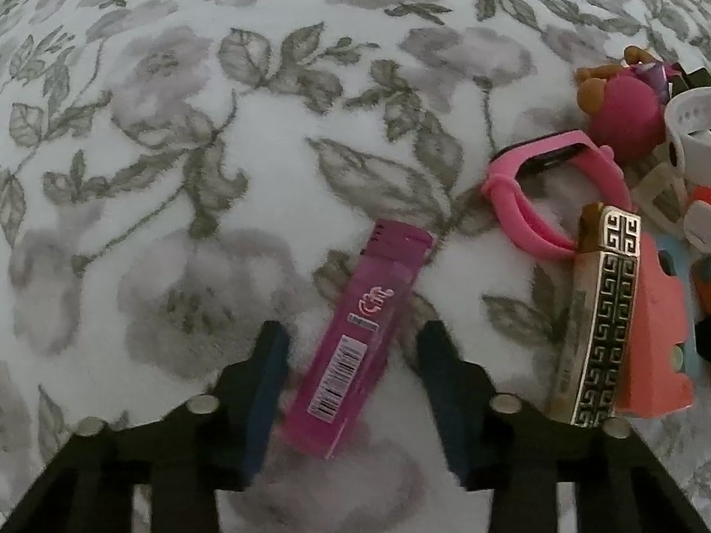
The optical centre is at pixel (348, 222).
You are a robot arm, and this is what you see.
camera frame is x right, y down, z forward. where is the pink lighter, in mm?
[0, 38, 110]
